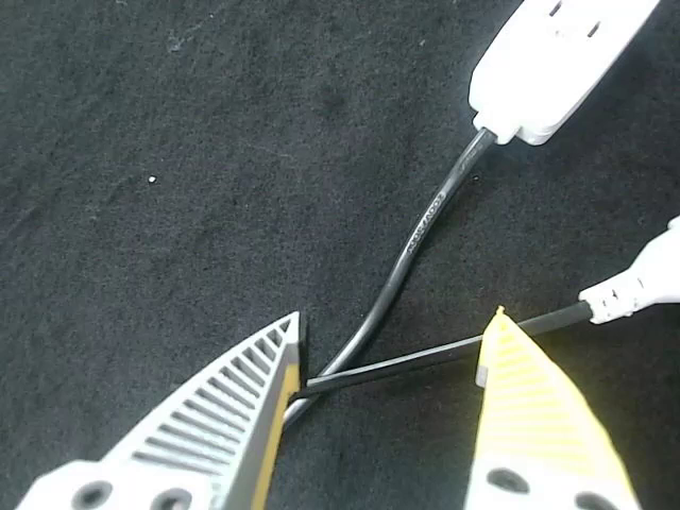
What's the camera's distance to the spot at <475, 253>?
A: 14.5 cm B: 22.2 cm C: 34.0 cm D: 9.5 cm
A
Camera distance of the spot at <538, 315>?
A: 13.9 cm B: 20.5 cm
A
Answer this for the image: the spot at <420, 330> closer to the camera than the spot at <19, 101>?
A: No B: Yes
B
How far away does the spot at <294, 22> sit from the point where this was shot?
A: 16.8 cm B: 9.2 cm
A
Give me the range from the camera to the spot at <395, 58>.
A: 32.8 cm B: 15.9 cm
B
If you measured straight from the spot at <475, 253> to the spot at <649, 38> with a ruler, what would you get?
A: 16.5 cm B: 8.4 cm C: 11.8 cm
B
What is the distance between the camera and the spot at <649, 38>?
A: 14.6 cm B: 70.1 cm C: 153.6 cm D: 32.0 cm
A
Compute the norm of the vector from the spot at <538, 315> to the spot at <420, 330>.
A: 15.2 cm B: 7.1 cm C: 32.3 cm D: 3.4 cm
D
